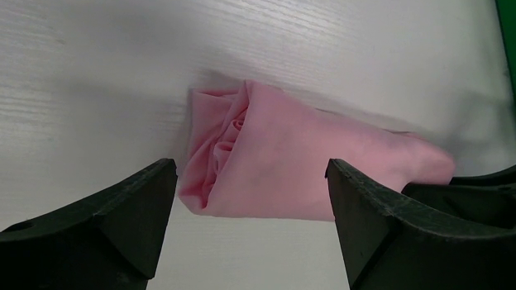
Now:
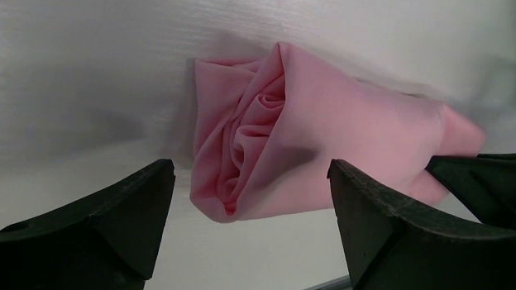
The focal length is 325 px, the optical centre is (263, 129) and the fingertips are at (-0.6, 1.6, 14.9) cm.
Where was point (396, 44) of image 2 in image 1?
[378, 83]
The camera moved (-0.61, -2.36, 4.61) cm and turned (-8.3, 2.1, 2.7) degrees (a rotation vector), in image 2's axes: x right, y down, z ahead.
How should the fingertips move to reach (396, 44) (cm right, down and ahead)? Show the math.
In image 1: (378, 83)
Lens distortion: small
Corrected for the turn = (378, 83) rotated by (8.3, -2.1, -2.7) degrees = (365, 29)
Shift in x = 365 - 396 = -31 px
Pixels from centre = 365 - 263 = 102 px
Depth = (focal length * move right - pixels from centre * move ahead) / shift = (325 * (-0.61) - 102 * 4.61) / (-31) = (-198.25 - 470.22) / (-31) = -668.47 / (-31) = 21.6 cm
Right of the camera = (x - centre x) * depth / focal length = (396 - 263) * 21.6 / 325 = 8.8 cm
Down from the camera = (y - centre y) * depth / focal length = (44 - 129) * 21.6 / 325 = -5.6 cm
Offset = (right, down, depth) - fingertips = (8.8, -5.6, 21.6) - (-0.6, 1.6, 14.9) = (9.4, -7.2, 6.7) cm
Would closing now pinch that exact spot? no
